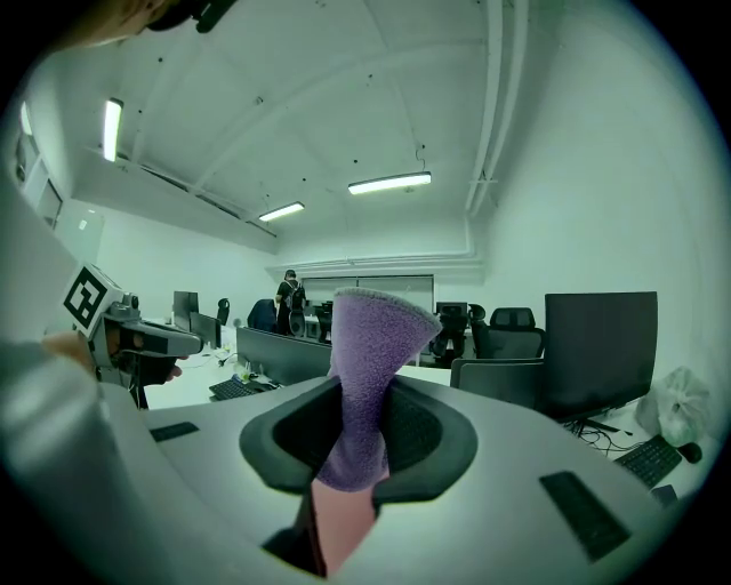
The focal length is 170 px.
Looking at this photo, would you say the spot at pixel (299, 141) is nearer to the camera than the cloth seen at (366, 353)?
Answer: no
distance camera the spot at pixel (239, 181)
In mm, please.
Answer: about 2663 mm
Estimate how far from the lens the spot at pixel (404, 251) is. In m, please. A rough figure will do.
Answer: about 3.37 m
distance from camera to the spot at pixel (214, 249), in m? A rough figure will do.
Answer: about 3.14 m
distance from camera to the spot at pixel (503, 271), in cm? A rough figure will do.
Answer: about 216 cm
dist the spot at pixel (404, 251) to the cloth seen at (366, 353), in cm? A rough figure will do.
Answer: about 348 cm
